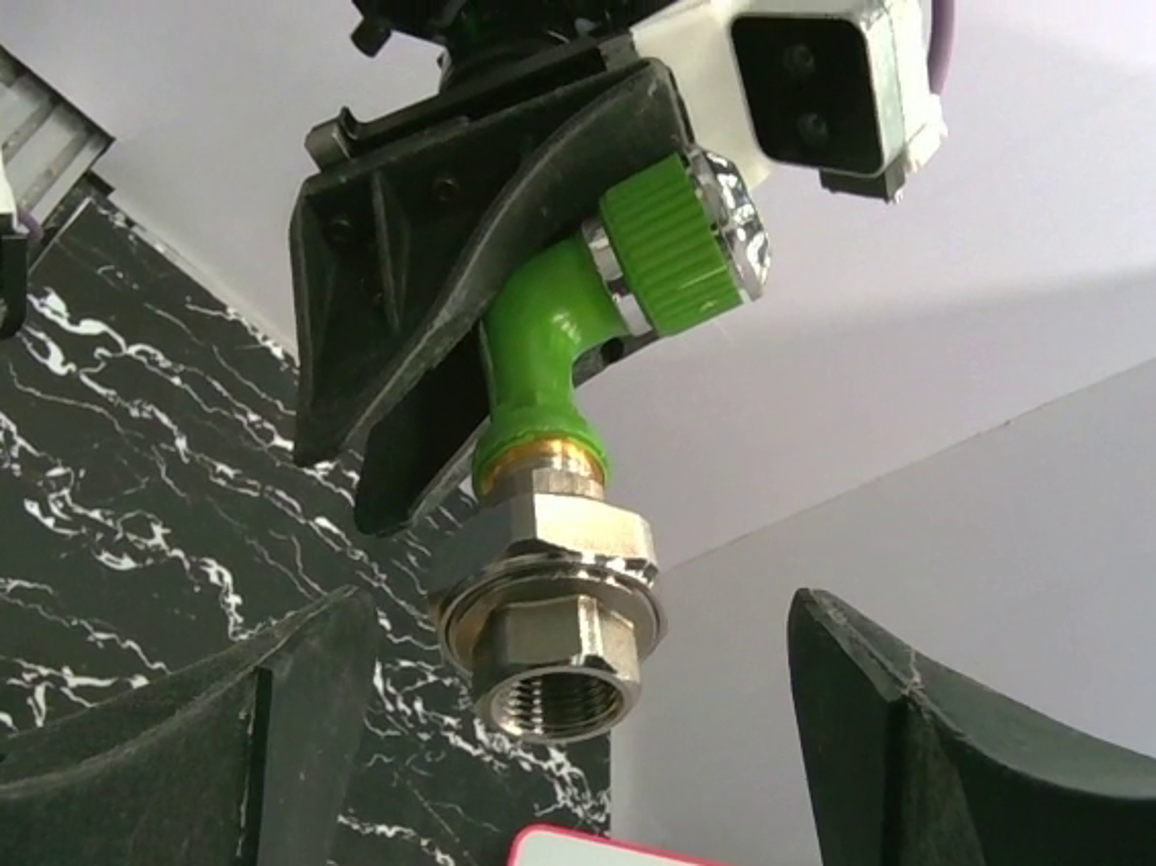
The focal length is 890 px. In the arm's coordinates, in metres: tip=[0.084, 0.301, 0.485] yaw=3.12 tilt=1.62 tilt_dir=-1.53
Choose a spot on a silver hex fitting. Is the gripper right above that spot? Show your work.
Silver hex fitting: pixel (546, 566)
Going straight down, the gripper lands at: (575, 604)
Error right in the picture ≈ -0.012 m
Error up in the picture ≈ -0.002 m
Picture right, in the arm's axes = (cos(yaw), sin(yaw)) = (cos(3.12), sin(3.12)) = (-1.000, 0.022)
Picture up, in the arm's axes = (-sin(yaw), cos(yaw)) = (-0.022, -1.000)
Move = error right · picture right + error up · picture up = -0.012 · (-1.000, 0.022) + (-0.002) · (-0.022, -1.000) = (0.012, 0.002) m
Target = tip + move = (0.084, 0.301) + (0.012, 0.002) = (0.096, 0.303) m
Length of the move = √(0.012² + 0.002²) = 0.012 m
Lined up (within 0.02 m)? 0.012 < 0.02, so yes
